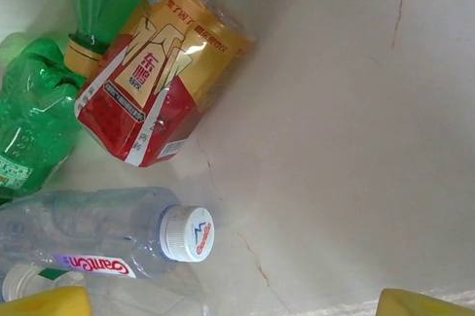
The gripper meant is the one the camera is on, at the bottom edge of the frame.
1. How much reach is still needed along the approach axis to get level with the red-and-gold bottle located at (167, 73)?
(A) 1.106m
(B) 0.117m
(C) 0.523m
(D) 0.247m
(B) 0.117m
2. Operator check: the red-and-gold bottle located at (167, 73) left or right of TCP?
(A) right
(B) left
(B) left
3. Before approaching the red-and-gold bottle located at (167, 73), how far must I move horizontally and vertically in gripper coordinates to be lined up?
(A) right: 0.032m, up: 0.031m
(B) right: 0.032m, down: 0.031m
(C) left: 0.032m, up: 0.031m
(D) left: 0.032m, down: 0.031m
(C) left: 0.032m, up: 0.031m
